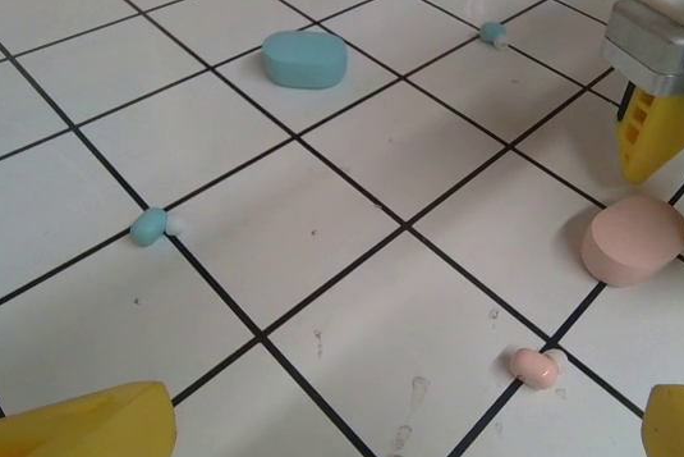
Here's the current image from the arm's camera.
The true width of the blue case is 0.057 m.
The distance from the camera to the tiled table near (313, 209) is 0.292 m.
The actual distance between the tiled table and the pink bud near (533, 366) is close to 0.147 m.
In this image, the depth of the pink bud is roughly 0.226 m.
Of the teal earbud and the blue case, the more distant from the viewpoint is the blue case.
